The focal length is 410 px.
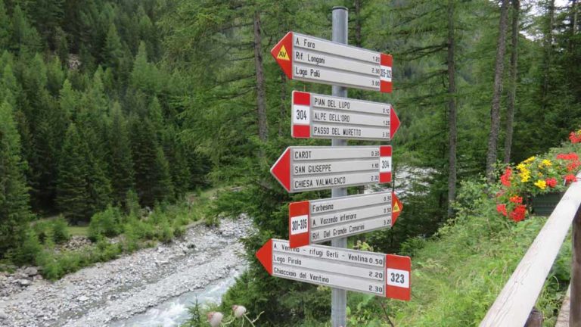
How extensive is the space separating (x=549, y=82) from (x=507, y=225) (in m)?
14.1

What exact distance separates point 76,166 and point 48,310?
49.9 ft

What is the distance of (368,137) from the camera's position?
2.60m

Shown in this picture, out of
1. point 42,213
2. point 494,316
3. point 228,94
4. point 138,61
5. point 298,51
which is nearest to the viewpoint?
point 494,316

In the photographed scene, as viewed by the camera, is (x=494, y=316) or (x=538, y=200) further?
(x=538, y=200)

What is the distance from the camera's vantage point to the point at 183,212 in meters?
32.1

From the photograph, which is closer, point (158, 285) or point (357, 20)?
point (357, 20)

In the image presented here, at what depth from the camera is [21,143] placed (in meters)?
32.4

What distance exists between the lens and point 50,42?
75.8m

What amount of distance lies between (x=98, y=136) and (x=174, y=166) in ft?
23.6

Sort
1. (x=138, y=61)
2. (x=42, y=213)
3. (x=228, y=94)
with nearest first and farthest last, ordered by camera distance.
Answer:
(x=228, y=94), (x=42, y=213), (x=138, y=61)

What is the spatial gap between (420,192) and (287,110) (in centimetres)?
572

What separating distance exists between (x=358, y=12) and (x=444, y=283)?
973 cm

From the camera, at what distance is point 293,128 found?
218 centimetres

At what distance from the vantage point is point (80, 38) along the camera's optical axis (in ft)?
253

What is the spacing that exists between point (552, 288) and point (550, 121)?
14117mm

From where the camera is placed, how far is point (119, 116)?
40938 millimetres

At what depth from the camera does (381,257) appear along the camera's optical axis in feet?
7.45

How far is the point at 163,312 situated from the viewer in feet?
50.4

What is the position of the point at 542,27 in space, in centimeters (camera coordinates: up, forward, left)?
(549, 1670, -1016)

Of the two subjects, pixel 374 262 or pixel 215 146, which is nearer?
pixel 374 262

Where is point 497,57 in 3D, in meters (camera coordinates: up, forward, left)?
(2.86, 11.22, -5.61)

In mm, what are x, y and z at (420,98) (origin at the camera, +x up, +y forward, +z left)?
(2003, 12805, -4042)
